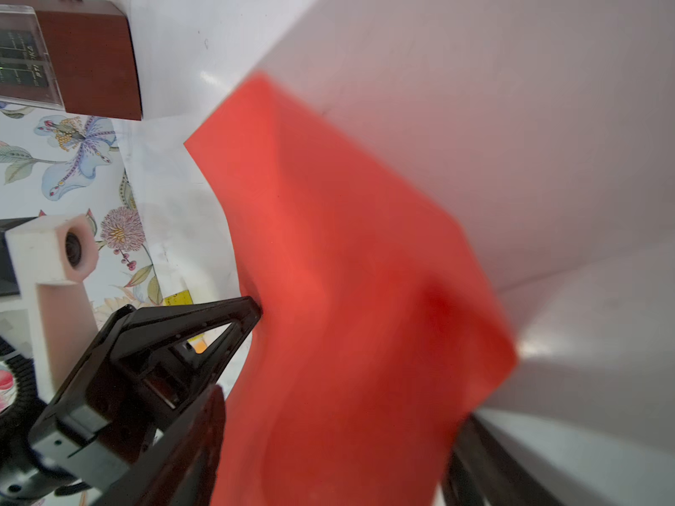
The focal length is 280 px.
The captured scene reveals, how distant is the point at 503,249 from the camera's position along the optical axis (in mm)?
69

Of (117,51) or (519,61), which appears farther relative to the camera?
(117,51)

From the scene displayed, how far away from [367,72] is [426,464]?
110mm

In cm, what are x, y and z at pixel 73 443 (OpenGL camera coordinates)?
(-12.4, -8.3, -13.0)

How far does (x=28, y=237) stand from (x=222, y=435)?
0.126m

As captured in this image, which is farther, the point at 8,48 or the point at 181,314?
the point at 8,48

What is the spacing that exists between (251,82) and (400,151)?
0.081m

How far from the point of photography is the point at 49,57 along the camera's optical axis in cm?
23.0

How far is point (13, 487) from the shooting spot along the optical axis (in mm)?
153

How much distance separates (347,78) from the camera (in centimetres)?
8.4

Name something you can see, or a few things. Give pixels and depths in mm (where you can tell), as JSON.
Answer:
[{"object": "dark brown metronome", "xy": [40, 57], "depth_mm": 232}, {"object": "bowed paper", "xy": [346, 262]}]

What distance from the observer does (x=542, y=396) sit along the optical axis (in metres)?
0.074

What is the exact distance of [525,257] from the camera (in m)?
0.067

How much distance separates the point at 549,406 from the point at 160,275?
0.603 metres

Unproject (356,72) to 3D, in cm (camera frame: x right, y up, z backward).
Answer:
(0.5, 5.0, -8.1)

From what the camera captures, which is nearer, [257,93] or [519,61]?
[519,61]

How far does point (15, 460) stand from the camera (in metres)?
0.149

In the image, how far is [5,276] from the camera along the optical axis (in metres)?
0.125
